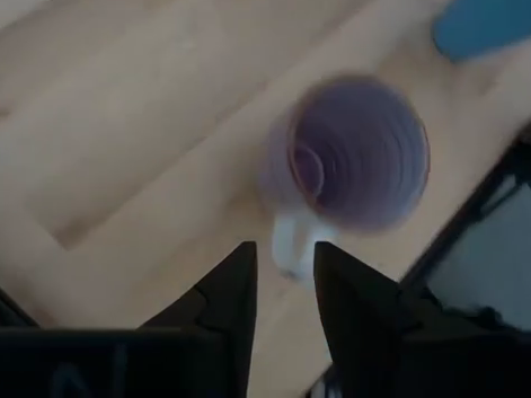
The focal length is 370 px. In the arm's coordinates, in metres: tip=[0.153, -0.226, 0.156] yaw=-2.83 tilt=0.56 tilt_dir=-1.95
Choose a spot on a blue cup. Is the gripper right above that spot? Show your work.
Blue cup: at (488, 19)
Where the gripper would land: (182, 240)
Gap right in the image ≈ 0.233 m
Gap up in the image ≈ 0.178 m
Image right, in the arm's axes = (cos(yaw), sin(yaw)) = (cos(-2.83), sin(-2.83)) = (-0.952, -0.307)
Image up, in the arm's axes = (-sin(yaw), cos(yaw)) = (0.307, -0.952)
Move = gap right · image right + gap up · image up = 0.233 · (-0.952, -0.307) + 0.178 · (0.307, -0.952) = (-0.167, -0.241) m
New position = tip + move = (0.153, -0.226) + (-0.167, -0.241) = (-0.014, -0.467) m
Length of the move = √((-0.167)² + (-0.241)²) = 0.293 m
Lined up (within 0.02 m)? 0.293 ≥ 0.02, so no
